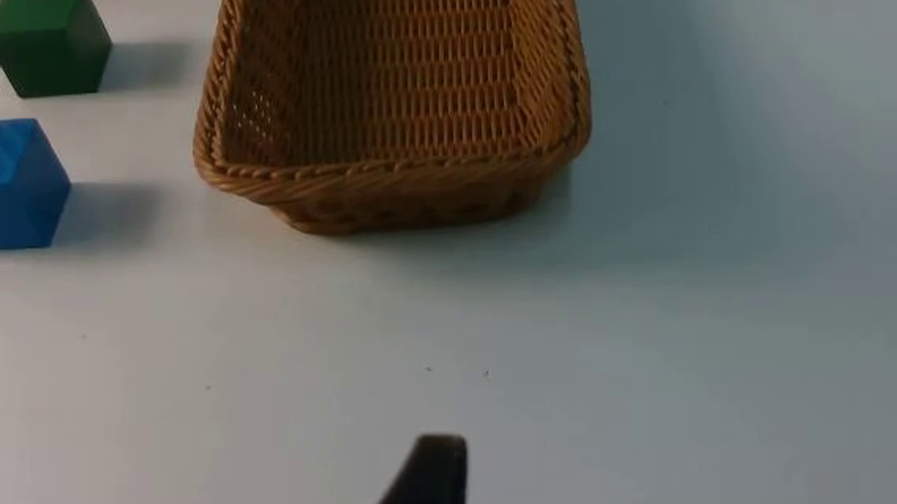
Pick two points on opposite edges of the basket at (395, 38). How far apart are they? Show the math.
Real span: about 19.6 cm
Opposite edges: (210, 58), (580, 28)
Span in pixels = sqrt((580 - 210)^2 + (58 - 28)^2) = 371 px
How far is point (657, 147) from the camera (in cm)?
54.4
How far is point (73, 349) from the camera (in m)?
0.475
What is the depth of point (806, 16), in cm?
61.4
